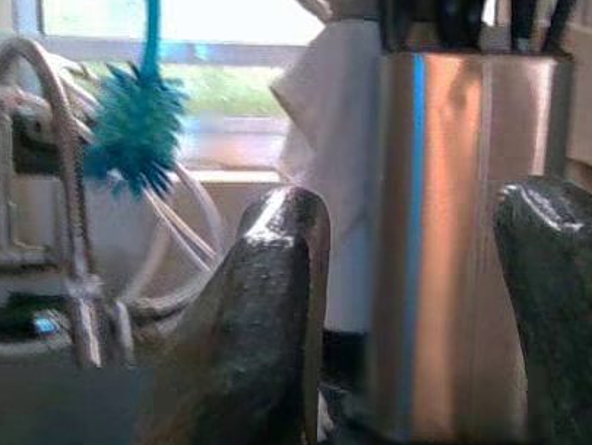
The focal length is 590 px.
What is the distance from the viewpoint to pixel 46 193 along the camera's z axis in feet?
1.710

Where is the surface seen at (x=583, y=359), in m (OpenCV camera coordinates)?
(0.033, 0.015, 0.065)

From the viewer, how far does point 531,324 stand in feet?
0.262

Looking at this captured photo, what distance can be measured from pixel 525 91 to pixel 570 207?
10.62 inches

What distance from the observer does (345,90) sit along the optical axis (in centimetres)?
40.6

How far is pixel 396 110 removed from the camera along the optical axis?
33.4cm

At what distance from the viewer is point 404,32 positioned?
0.359 m

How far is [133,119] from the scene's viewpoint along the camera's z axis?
0.371 m

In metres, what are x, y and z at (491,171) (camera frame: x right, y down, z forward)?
(0.111, -0.029, 0.325)

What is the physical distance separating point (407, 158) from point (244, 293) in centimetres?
28.1

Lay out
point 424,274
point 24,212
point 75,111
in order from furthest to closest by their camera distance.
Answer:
1. point 24,212
2. point 75,111
3. point 424,274

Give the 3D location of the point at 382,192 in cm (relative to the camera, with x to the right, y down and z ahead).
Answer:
(5.1, -1.8, 34.6)

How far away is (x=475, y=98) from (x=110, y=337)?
10.15 inches

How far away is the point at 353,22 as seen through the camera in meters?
0.406

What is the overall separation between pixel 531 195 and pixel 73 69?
0.527 meters

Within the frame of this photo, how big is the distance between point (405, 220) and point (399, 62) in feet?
0.300

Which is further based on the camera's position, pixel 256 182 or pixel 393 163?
pixel 256 182

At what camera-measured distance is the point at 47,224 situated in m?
0.521

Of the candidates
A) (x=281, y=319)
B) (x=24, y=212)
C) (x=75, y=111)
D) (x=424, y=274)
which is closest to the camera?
(x=281, y=319)

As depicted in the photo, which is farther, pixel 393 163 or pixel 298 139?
pixel 298 139

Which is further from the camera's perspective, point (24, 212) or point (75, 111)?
point (24, 212)

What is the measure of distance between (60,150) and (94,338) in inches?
4.70

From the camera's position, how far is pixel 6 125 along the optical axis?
0.506 meters
